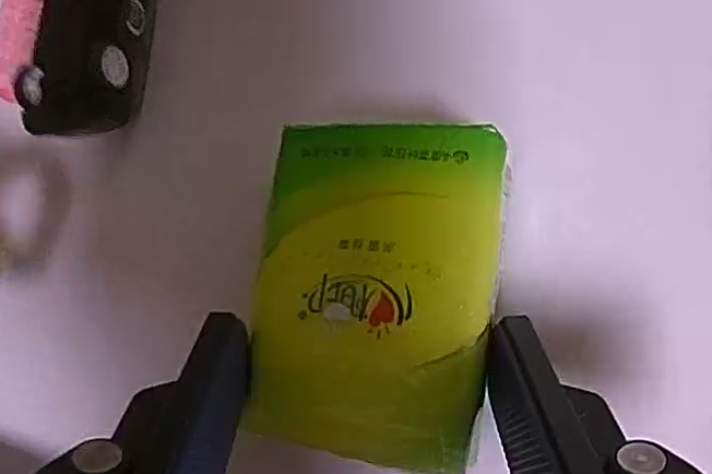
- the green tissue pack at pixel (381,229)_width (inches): 1.7
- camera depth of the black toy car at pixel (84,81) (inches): 6.3
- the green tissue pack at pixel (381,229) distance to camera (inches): 4.7
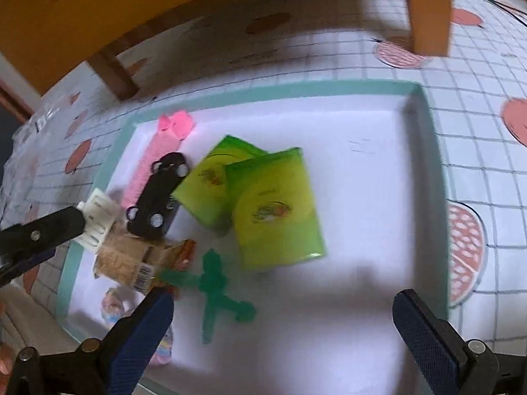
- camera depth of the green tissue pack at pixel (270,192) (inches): 5.6
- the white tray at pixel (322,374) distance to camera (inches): 5.0
